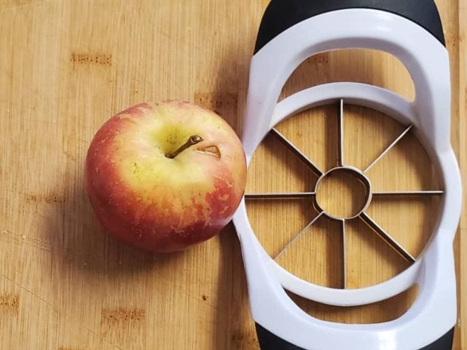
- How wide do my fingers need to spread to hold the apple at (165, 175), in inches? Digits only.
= 2.7
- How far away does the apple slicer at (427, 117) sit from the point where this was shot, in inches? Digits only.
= 20.3
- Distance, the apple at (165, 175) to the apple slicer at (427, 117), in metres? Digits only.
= 0.130
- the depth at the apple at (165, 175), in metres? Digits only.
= 0.474
